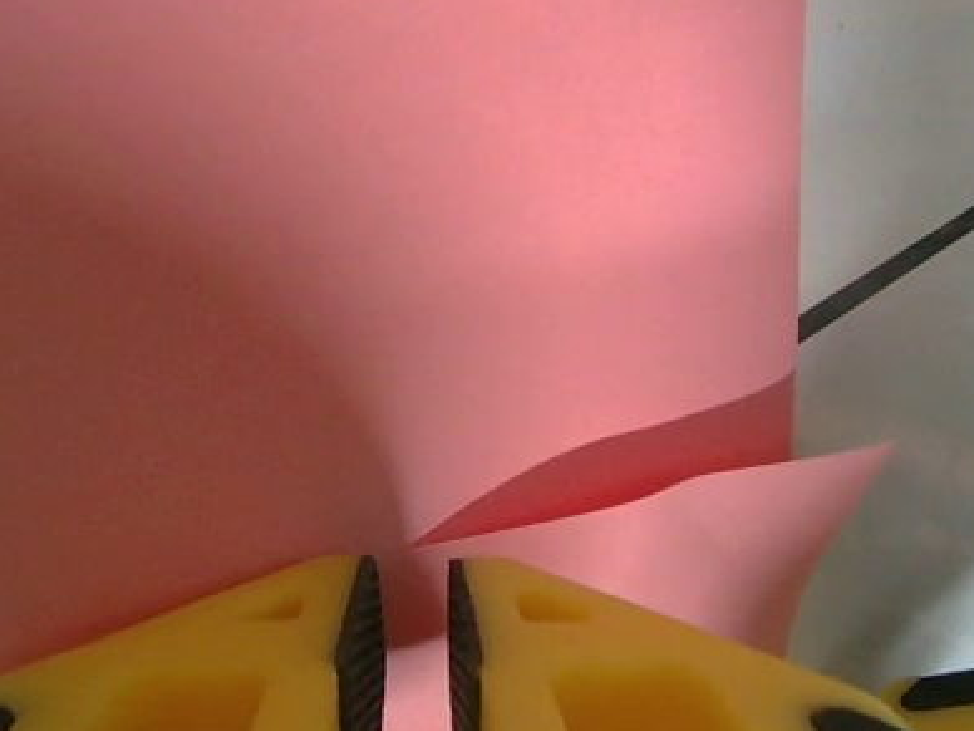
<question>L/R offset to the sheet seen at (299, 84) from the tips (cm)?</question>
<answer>left: 1 cm</answer>
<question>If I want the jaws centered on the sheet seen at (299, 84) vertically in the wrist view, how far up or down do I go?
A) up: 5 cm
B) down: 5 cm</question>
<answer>A</answer>
